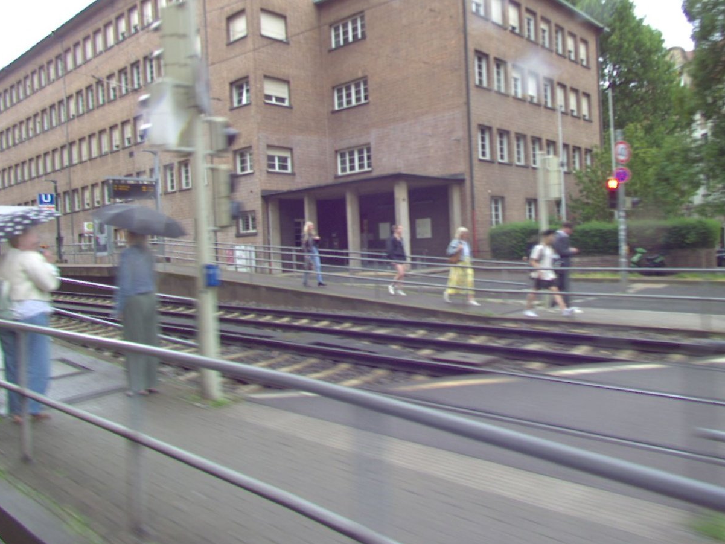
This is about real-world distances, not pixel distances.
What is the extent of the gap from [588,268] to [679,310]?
11.2ft

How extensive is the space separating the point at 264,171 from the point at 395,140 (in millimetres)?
6629

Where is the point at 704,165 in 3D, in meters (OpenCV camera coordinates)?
(11.01, -3.31, 18.79)

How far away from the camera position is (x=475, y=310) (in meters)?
12.5

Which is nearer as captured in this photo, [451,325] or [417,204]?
[451,325]

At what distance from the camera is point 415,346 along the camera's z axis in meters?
9.42

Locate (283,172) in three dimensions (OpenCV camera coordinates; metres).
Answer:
(-4.67, -5.78, 35.95)

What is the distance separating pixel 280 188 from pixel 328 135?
4459 mm

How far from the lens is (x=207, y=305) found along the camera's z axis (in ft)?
18.5

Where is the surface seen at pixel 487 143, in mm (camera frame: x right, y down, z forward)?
(6096, -6049, 28777)

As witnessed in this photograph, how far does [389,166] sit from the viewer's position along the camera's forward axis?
98.3 ft

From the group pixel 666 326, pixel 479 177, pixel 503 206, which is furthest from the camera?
pixel 503 206

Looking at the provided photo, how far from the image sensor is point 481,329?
1037 cm

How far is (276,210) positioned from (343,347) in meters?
21.7

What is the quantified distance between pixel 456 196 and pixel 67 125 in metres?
32.7

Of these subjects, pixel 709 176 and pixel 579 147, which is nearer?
pixel 709 176

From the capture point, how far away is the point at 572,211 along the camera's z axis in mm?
32834

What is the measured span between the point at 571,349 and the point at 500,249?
1747 centimetres

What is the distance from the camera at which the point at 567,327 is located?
10.2 meters

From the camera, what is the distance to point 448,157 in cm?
2743

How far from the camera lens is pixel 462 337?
10.3m

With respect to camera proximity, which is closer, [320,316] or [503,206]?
[320,316]

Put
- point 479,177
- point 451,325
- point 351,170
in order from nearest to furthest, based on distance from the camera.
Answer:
point 451,325 < point 479,177 < point 351,170
